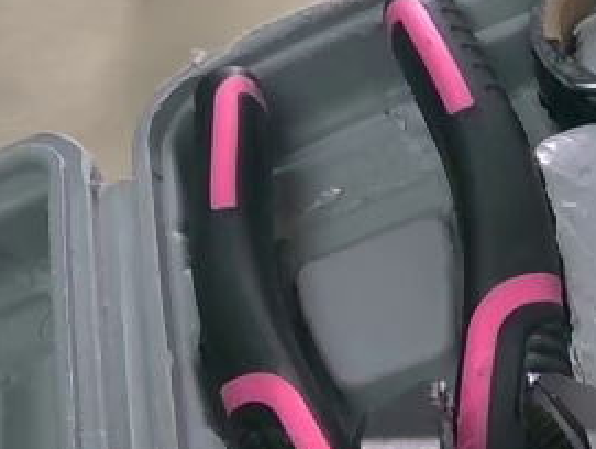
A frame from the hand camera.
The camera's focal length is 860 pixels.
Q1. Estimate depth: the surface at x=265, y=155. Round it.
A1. Depth: 15 cm.

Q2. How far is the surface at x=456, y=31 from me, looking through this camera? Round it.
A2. Looks like 14 cm.

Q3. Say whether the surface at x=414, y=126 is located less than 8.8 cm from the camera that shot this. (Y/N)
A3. N

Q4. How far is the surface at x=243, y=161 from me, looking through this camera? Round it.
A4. Estimated at 15 cm.

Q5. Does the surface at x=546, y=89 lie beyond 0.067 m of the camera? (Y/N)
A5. Y

